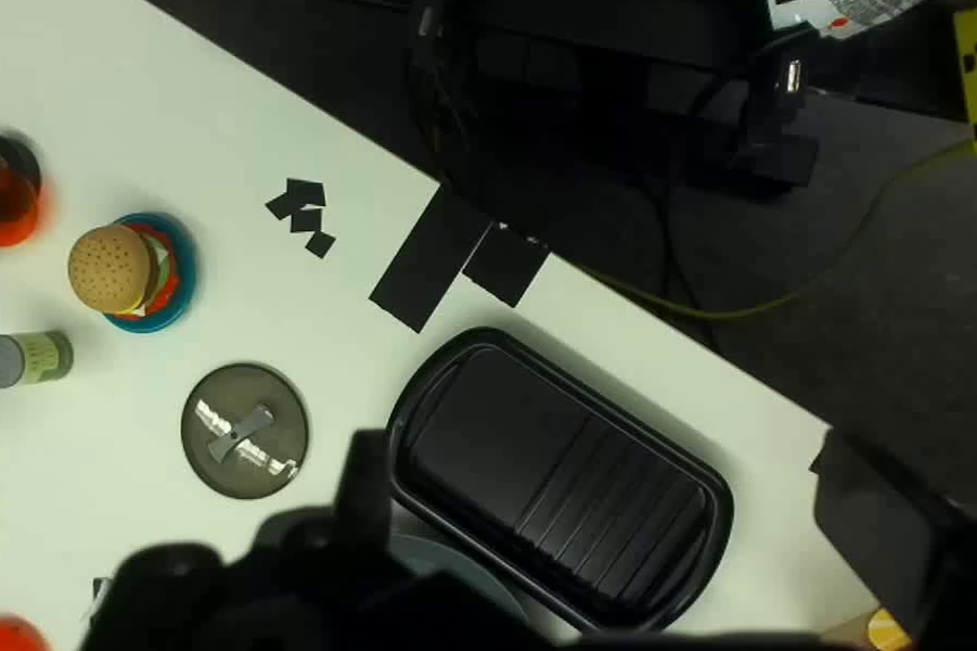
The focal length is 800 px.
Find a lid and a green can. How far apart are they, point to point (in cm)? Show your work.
Lid: pixel (243, 409), depth: about 65.7 cm
Green can: pixel (26, 358), depth: about 63.8 cm
Gap across the image: about 17.4 cm
Depth gap = 65.7 - 63.8 = 1.9 cm
Straight-line distance = sqrt(gap across the image^2 + depth gap^2) = sqrt(17.4^2 + 1.9^2) = 17.5 cm
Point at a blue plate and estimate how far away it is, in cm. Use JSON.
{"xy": [137, 326], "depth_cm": 65.9}
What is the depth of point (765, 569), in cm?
58.3
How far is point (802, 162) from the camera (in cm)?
123.6
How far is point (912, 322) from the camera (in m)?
1.268
